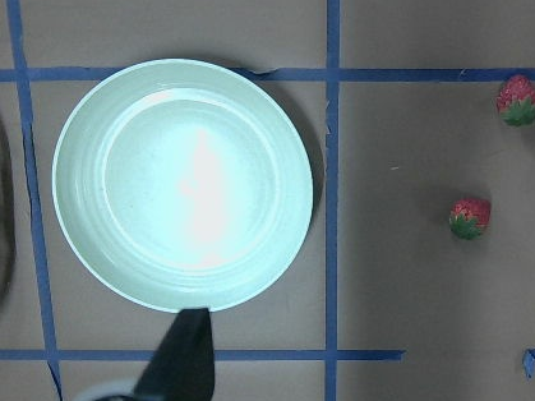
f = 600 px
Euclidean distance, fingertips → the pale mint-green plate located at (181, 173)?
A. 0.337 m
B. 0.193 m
A
